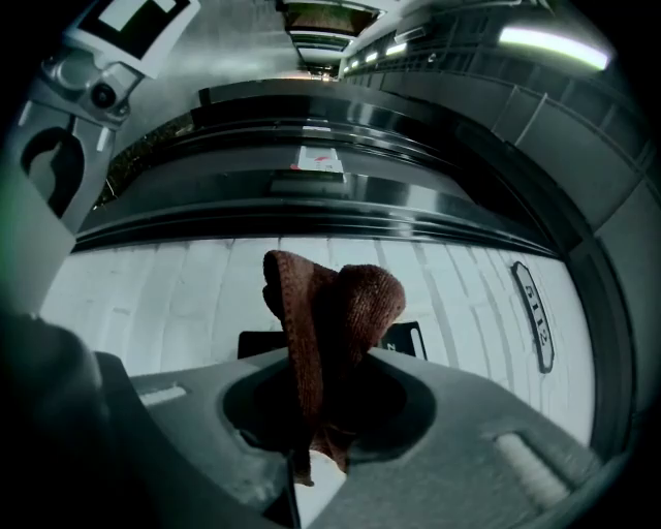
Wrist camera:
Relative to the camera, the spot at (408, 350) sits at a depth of 117mm.
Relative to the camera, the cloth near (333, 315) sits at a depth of 80mm.
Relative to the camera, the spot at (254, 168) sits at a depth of 639mm.
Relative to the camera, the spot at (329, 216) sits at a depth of 186mm.
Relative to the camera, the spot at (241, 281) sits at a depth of 155mm.
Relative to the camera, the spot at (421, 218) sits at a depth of 200mm.
